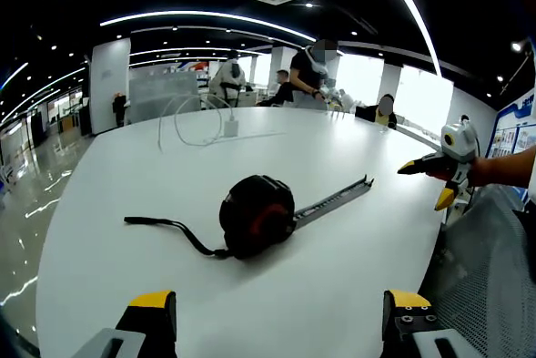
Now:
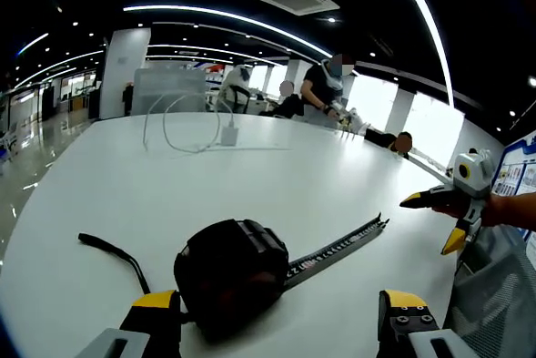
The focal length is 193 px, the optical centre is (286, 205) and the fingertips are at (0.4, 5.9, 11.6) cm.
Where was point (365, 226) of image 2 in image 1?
[353, 185]
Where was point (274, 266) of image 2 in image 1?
[285, 200]
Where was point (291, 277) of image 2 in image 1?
[298, 220]
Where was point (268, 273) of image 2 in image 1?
[282, 207]
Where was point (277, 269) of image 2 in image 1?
[287, 205]
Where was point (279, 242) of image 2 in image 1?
[286, 186]
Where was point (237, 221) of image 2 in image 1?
[259, 176]
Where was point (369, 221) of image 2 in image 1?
[357, 181]
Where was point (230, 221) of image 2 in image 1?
[255, 176]
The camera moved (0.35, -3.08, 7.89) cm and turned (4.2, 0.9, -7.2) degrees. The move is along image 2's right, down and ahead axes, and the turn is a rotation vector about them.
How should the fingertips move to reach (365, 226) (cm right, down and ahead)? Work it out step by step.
In image 1: (353, 185)
Lens distortion: too large to triangulate
Depth ≈ 31.0 cm
Right of the camera ≈ 13.5 cm
Down from the camera ≈ 3.5 cm
From the fingertips = (right, down, depth) - fingertips = (13.5, 3.5, 31.0) - (0.4, 5.9, 11.6) = (13.1, -2.4, 19.4) cm
Would the fingertips close on that exact spot? no
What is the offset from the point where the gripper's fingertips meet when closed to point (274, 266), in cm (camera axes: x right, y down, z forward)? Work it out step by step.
In image 1: (285, 200)
Lens distortion: small
Corrected for the turn = (285, 200) rotated by (-4.2, -0.9, 7.2) degrees = (282, 214)
Disparity in y = 214 - 266 = -52 px
Pixels from centre = 214 - 205 = 9 px
Depth = (focal length * move down - pixels from centre * move ahead) / disparity = (193 * (-3.08) - 9 * 7.89) / (-52) = (-594.44 - 71.01) / (-52) = -665.45 / (-52) = 12.8 cm
Right of the camera ≈ -0.9 cm
Down from the camera ≈ 4.2 cm
From the fingertips = (right, down, depth) - fingertips = (-0.9, 4.2, 12.8) - (0.4, 5.9, 11.6) = (-1.3, -1.7, 1.2) cm
Would the fingertips close on that exact spot? maybe
